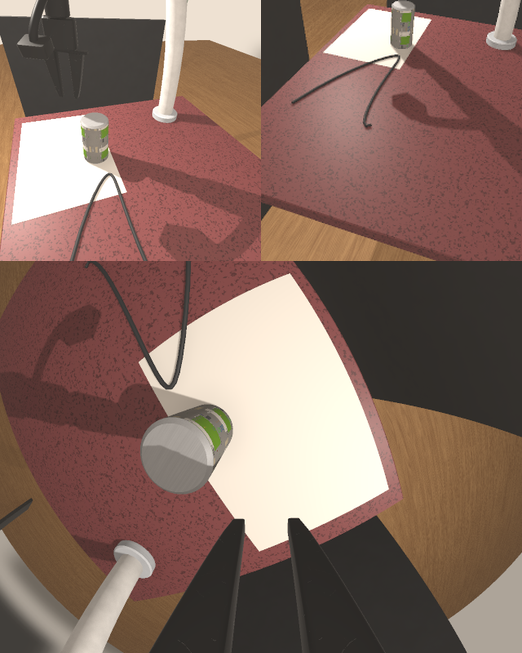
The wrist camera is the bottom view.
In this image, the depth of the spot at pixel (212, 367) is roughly 10.0 in.
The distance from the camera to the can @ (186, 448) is 6.3 in.
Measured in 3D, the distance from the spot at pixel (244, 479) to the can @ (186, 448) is 5.9 in.
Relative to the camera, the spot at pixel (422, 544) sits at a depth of 53.5 in.
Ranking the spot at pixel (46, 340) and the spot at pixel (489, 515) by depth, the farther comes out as the spot at pixel (489, 515).
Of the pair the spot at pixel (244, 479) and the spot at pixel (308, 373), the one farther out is the spot at pixel (244, 479).
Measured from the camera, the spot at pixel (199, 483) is 6.7 in away.
